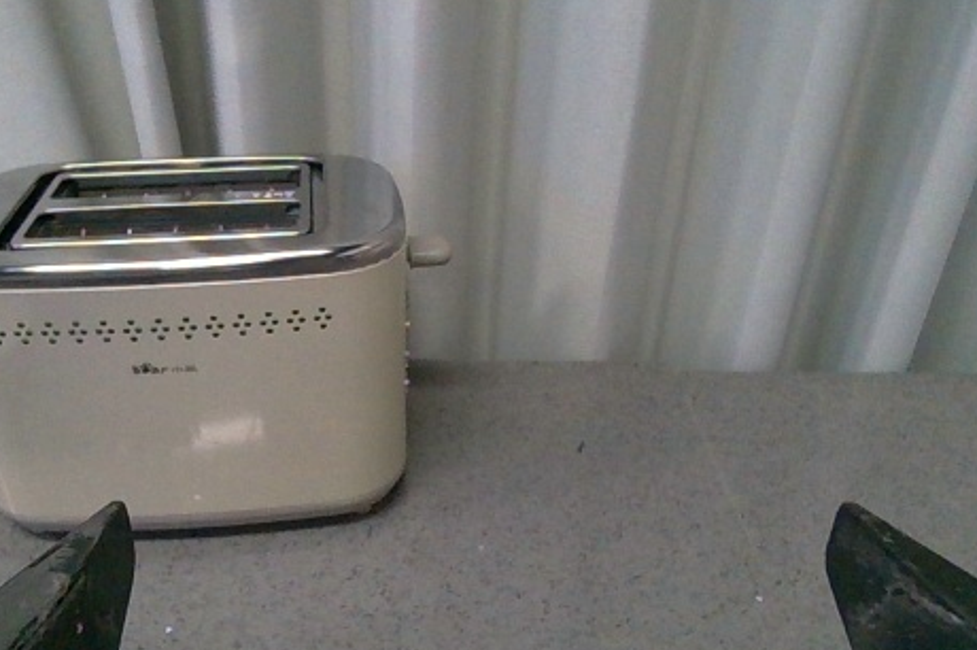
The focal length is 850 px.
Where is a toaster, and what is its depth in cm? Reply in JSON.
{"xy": [173, 336], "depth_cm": 42.2}
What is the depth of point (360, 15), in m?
0.59
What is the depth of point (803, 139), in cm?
57.1
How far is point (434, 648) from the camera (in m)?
0.43
